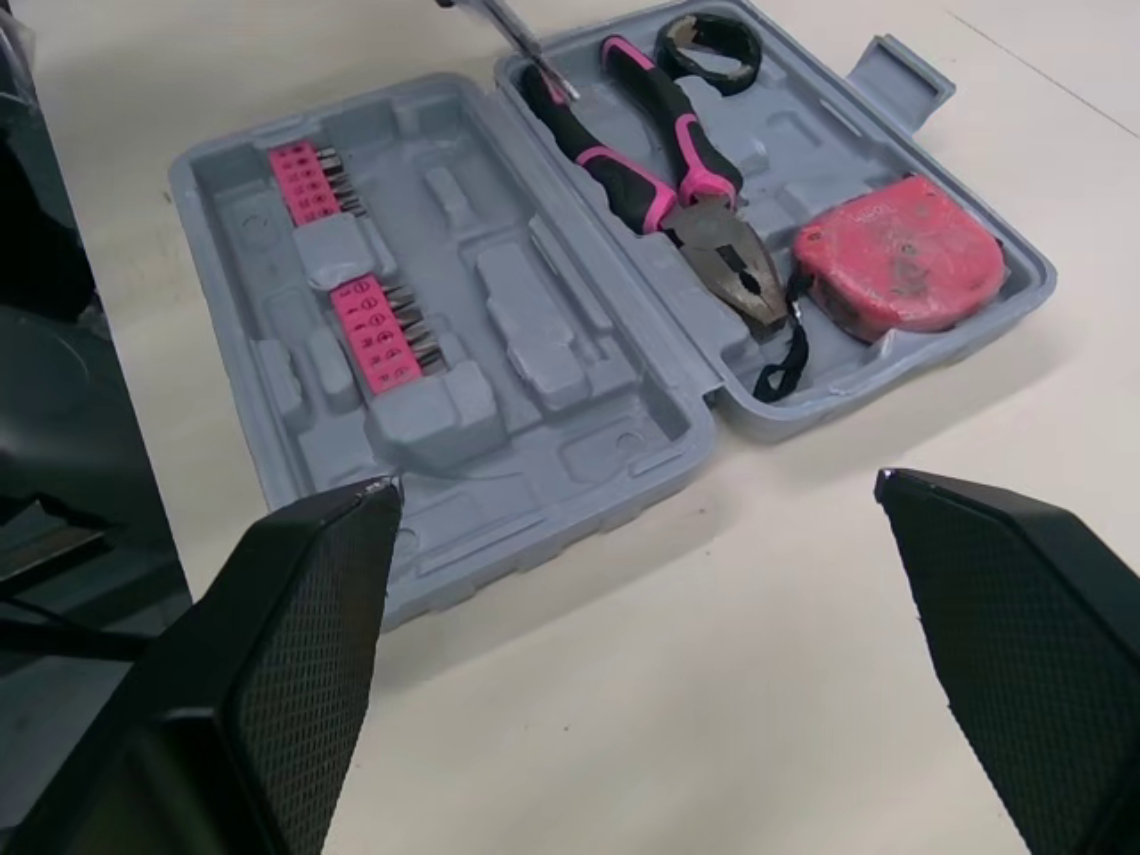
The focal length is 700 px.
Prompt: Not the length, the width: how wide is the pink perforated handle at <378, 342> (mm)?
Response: 16

